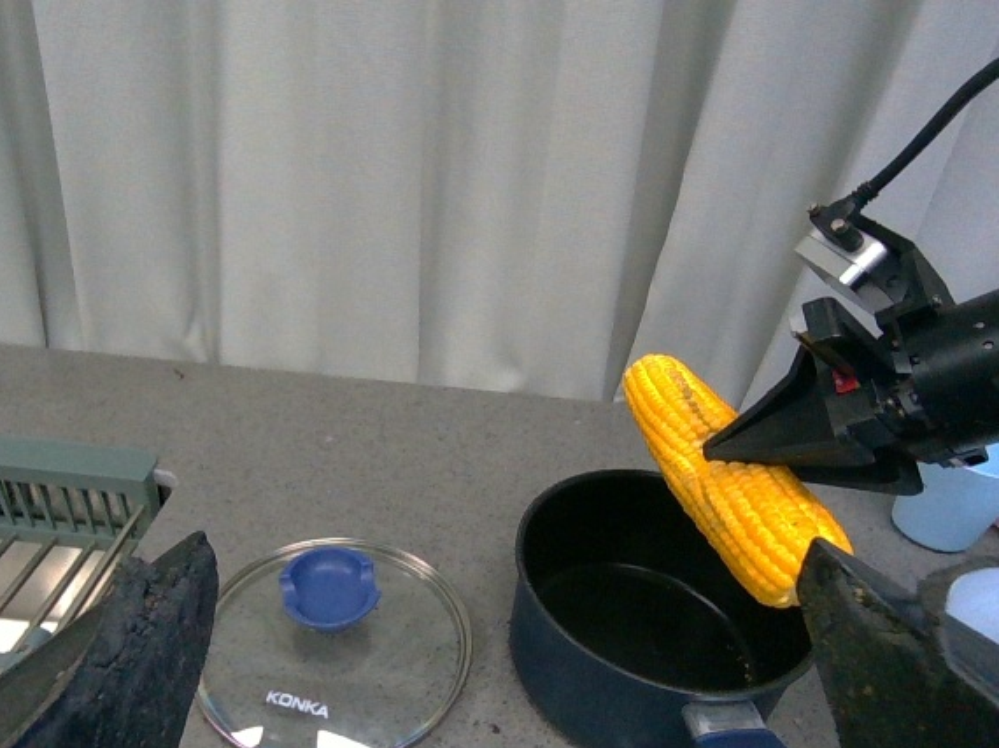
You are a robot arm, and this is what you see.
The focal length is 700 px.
what's the forward distance to the pot located at (645,652) from the fingertips along the tool axis
(A) 0.07 meters
(B) 0.23 meters
(C) 0.04 meters
(D) 0.13 meters
(B) 0.23 meters
How far is the corn located at (756,512) beyond where the jaws currently end, along the gripper axis?
(A) 0.16 meters
(B) 0.09 meters
(A) 0.16 meters
How far do I need to slide sideways to line up with the corn located at (756,512)?
(A) 0.13 meters right
(B) 0.13 meters left
(A) 0.13 meters right
How far left/right must the TCP travel to sit in line with the pot located at (645,652)?
(A) 0.12 meters left
(B) 0.12 meters right
(B) 0.12 meters right
Given the wrist camera frame, should the end effector be moved up or down to point directly at the pot located at (645,652)?
(A) up
(B) down
(B) down
